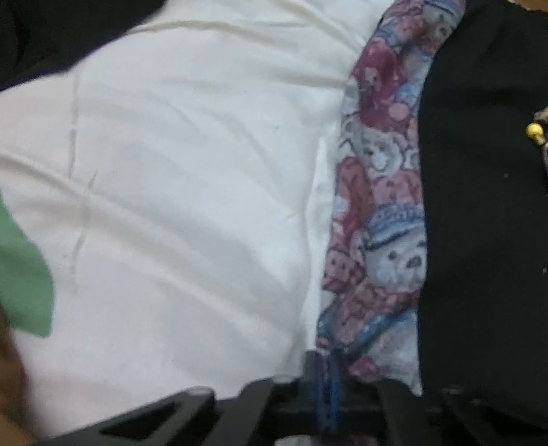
does point (376, 207) sit further than 28 centimetres away from the lens
Answer in JSON. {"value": false}
does point (114, 136) sit further than 7 centimetres away from the lens
Answer in JSON. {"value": true}
does point (479, 74) sit further than 10 centimetres away from the lens
Answer in JSON. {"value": true}
does point (179, 331) sit further than 9 centimetres away from the lens
Answer in JSON. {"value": true}
does point (232, 347) sit further than 34 centimetres away from the lens
Answer in JSON. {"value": false}
